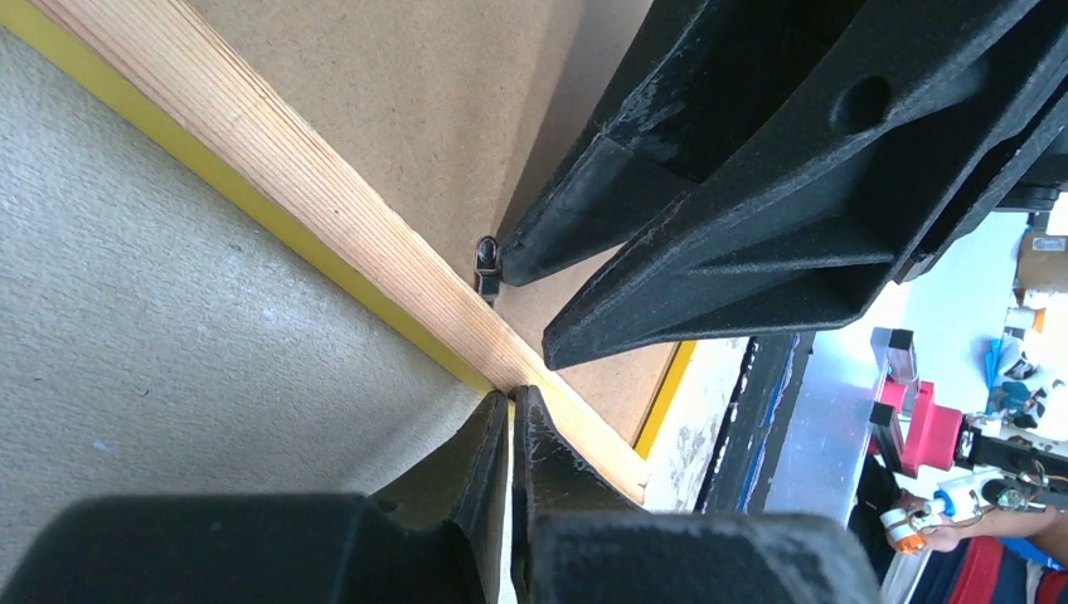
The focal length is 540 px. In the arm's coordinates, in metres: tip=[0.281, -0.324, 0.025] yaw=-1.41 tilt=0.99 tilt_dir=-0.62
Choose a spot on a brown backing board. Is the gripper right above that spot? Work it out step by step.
Brown backing board: at (446, 88)
Spot straight below the gripper: (473, 384)
Error right in the picture ≈ -0.009 m
Error up in the picture ≈ 0.081 m
Picture right, in the arm's axes = (cos(yaw), sin(yaw)) = (cos(-1.41), sin(-1.41)) = (0.160, -0.987)
Picture up, in the arm's axes = (-sin(yaw), cos(yaw)) = (0.987, 0.160)
Move = error right * picture right + error up * picture up = -0.009 * (0.160, -0.987) + 0.081 * (0.987, 0.160) = (0.079, 0.022) m
Target = tip + move = (0.281, -0.324) + (0.079, 0.022) = (0.360, -0.302) m
Length of the move = sqrt(0.079^2 + 0.022^2) = 0.082 m
Lined up (within 0.02 m)? 0.082 >= 0.02, so no
